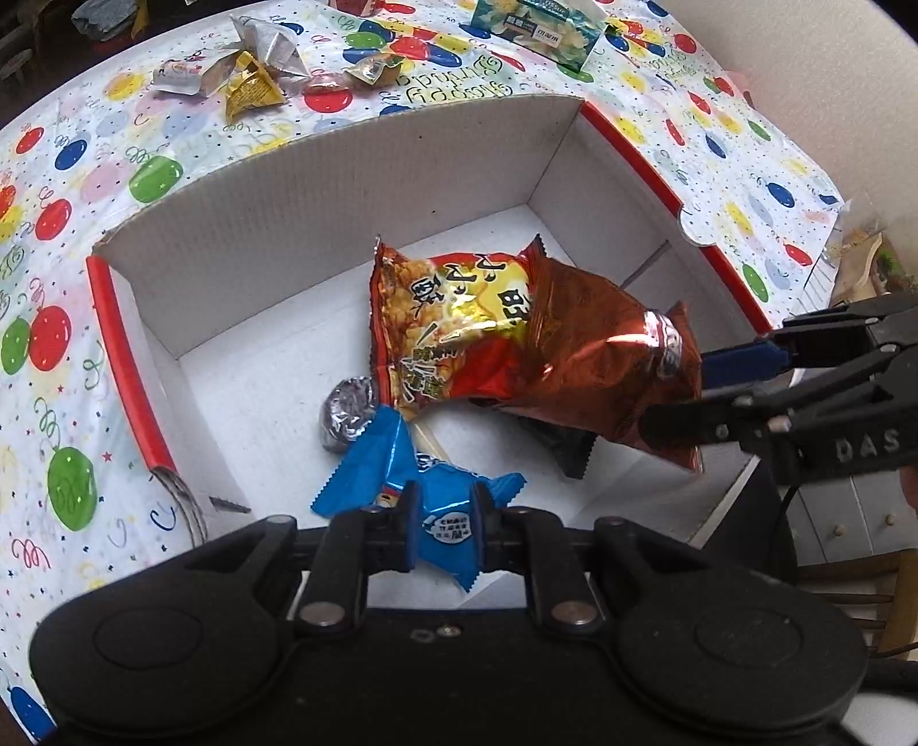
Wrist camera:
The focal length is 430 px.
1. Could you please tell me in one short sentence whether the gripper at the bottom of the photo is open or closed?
The gripper is open.
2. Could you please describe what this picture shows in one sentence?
A black gripper reaches over an open box holding several wrapped snacks, including a blue packet, while a second robot arm reaches in from the right and more wrappers lie on a balloon-patterned tablecloth.
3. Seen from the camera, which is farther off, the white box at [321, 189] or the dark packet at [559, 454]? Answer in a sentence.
As for the white box at [321, 189] and the dark packet at [559, 454], the farther away is the dark packet.
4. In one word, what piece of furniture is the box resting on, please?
Table
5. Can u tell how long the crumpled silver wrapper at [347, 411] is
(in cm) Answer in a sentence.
The length of the crumpled silver wrapper at [347, 411] is about 4.2 centimeters.
